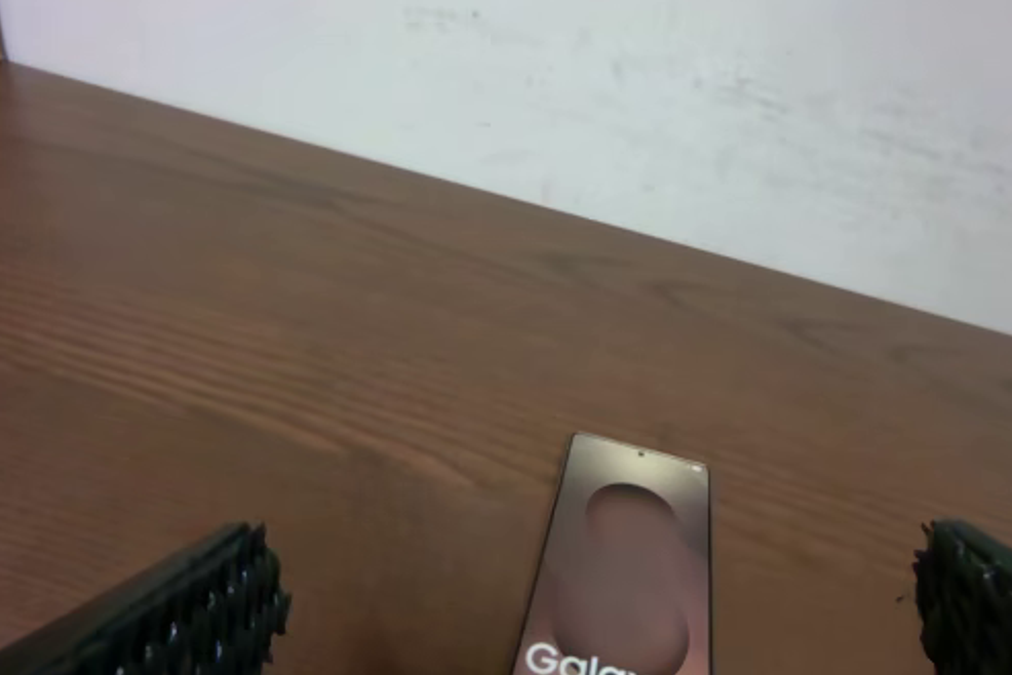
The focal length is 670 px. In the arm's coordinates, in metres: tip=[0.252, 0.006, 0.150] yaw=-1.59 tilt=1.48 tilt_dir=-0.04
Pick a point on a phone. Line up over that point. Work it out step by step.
Phone: pixel (618, 614)
Going straight down, the gripper lands: below the picture
Offset right in the picture ≈ 0.052 m
Offset up in the picture ≈ 0.106 m
Picture right, in the arm's axes = (cos(yaw), sin(yaw)) = (cos(-1.59), sin(-1.59)) = (-0.019, -1.000)
Picture up, in the arm's axes = (-sin(yaw), cos(yaw)) = (1.000, -0.019)
Move = offset right * picture right + offset up * picture up = 0.052 * (-0.019, -1.000) + 0.106 * (1.000, -0.019) = (0.105, -0.054) m
Goal = tip + move = (0.252, 0.006) + (0.105, -0.054) = (0.357, -0.048) m
Length of the move = sqrt(0.105^2 + (-0.054)^2) = 0.118 m
Already lined up (within 0.02 m)? 0.118 >= 0.02, so no
